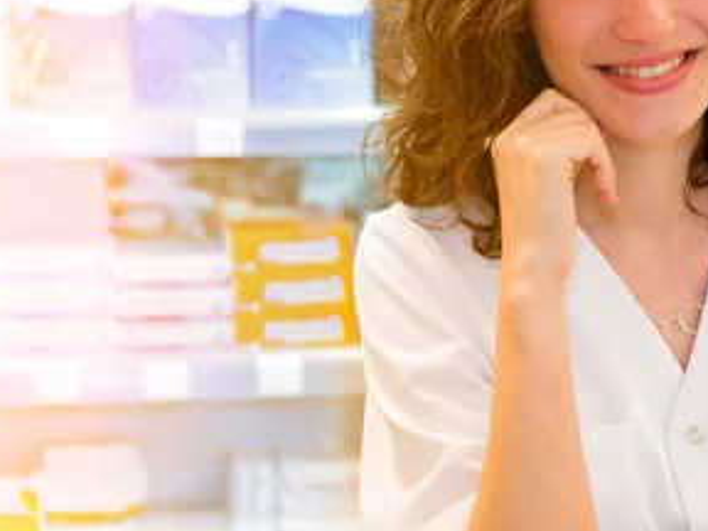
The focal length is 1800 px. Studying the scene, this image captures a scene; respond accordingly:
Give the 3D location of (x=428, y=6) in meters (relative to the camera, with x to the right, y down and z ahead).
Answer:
(0.08, -0.27, 1.84)

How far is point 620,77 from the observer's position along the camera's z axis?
169cm

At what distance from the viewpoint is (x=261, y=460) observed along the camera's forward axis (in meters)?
3.10

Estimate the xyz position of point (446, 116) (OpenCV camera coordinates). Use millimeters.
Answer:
(94, -152, 1836)

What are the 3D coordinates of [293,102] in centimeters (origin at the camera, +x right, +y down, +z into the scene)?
(-10, -27, 295)

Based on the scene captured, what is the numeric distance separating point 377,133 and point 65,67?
516mm

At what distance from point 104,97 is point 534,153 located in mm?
1430

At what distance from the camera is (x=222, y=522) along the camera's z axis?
10.3ft

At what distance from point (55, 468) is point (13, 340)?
24 centimetres

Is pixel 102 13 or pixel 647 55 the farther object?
pixel 102 13

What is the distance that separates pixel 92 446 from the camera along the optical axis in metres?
3.10

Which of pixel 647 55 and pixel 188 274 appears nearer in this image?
pixel 647 55

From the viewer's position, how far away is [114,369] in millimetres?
2890

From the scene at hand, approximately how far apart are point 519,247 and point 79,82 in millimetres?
1473

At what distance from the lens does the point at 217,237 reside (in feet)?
10.0

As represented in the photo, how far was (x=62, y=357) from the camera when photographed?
297 cm

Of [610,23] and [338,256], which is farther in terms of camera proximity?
[338,256]

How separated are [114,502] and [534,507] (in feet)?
5.16

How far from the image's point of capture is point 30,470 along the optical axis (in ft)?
10.7

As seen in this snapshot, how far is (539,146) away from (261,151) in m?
1.27

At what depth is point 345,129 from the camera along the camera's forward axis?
287cm
